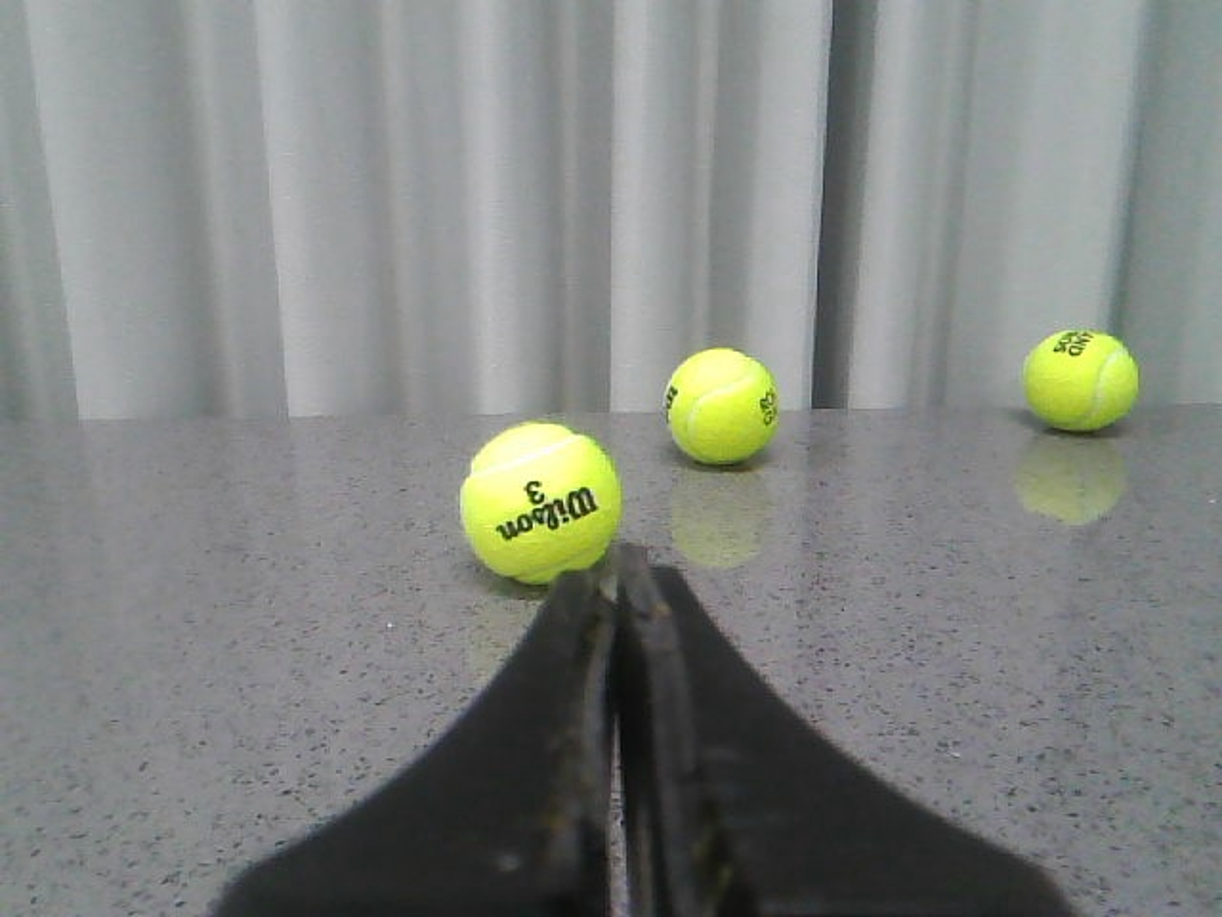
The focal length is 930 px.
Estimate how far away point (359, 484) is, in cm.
53.0
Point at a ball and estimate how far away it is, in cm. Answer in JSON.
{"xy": [541, 497], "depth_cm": 37.1}
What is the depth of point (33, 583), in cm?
41.1
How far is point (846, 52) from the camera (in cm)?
63.9
